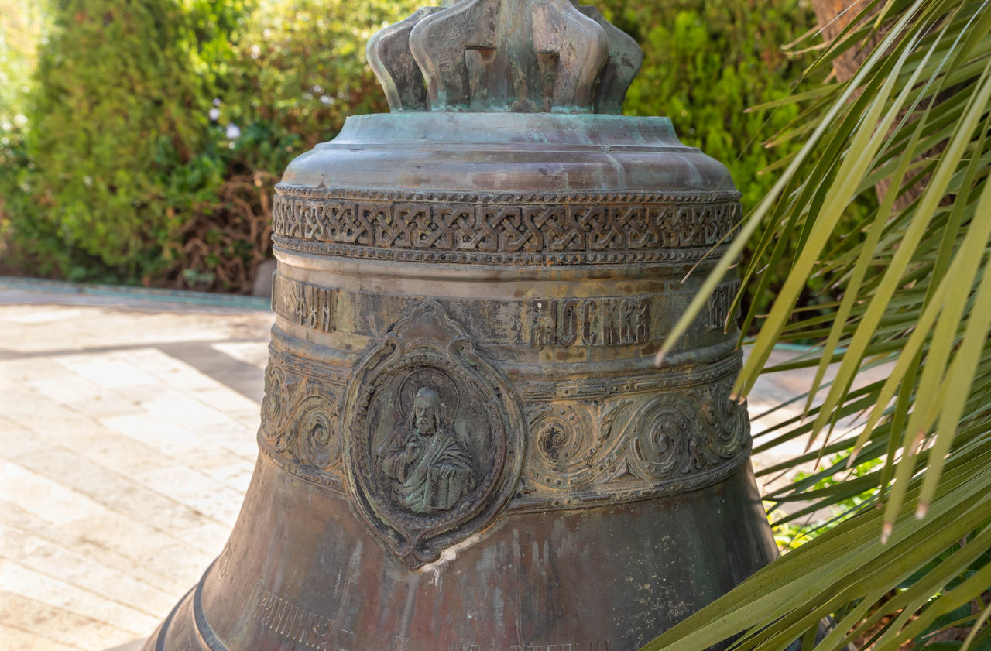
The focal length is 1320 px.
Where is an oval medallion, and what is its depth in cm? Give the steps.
Pixel: (430, 436)
Edges: (430, 301), (430, 561)
Apparent size = 561 - 301 = 260 px
True size ~ 25.5 cm
Depth = focal length * true size / apparent size = 1320 * 25.5 / 260 = 129.5 cm
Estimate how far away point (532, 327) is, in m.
1.279
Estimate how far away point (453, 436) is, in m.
1.297
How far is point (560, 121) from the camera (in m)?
1.319
